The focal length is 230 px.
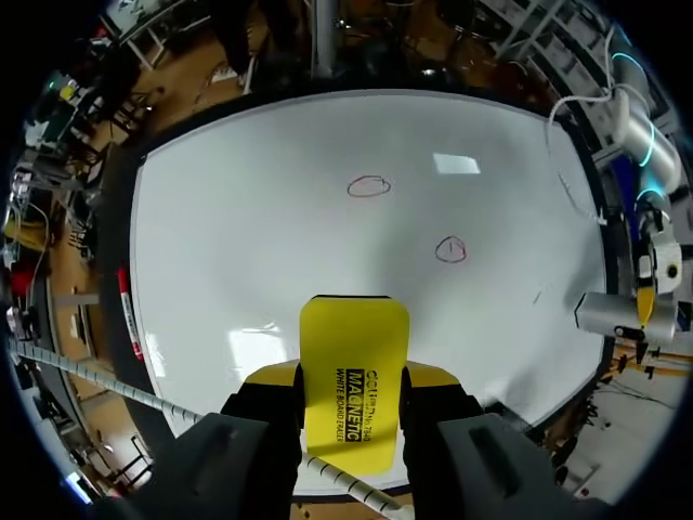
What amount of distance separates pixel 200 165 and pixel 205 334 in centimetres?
22.5

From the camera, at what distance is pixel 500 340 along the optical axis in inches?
9.54

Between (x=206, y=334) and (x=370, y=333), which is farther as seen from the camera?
(x=206, y=334)

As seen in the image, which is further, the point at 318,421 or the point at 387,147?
the point at 387,147

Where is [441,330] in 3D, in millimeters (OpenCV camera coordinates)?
(102, 75, 240)

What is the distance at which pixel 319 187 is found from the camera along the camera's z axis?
24.6cm

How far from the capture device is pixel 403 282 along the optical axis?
0.795 feet

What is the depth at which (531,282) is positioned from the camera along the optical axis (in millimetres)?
250

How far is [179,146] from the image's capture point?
0.801ft

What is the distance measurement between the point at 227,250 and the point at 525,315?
1.301 feet

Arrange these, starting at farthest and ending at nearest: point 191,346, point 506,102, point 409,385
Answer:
point 506,102
point 191,346
point 409,385

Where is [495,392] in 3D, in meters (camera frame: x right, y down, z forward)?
(0.201, 0.179, 0.237)

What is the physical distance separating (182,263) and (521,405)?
1.761ft

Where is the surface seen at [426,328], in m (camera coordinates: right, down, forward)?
(0.083, 0.071, 0.240)

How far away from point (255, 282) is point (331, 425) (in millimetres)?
189

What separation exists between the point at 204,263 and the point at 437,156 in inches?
12.63

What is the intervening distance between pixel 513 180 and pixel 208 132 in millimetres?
459

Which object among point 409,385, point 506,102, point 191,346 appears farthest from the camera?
point 506,102

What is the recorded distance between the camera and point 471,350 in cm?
24.0

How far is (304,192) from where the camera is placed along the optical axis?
0.245 meters

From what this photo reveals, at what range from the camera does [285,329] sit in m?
0.234

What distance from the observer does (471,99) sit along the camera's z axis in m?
0.267

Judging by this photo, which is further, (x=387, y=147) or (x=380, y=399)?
(x=387, y=147)
